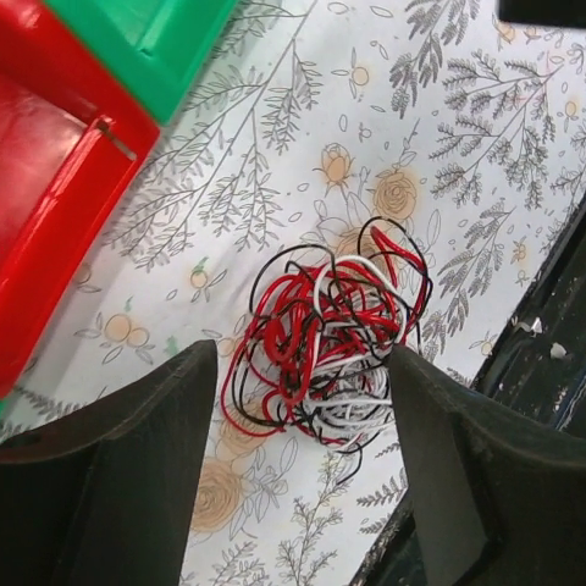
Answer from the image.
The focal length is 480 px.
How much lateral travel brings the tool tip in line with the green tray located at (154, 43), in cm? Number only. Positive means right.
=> -5.2
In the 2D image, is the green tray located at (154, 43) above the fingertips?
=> yes
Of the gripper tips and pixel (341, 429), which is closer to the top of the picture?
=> the gripper tips
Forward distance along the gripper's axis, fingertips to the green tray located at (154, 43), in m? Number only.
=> 0.091
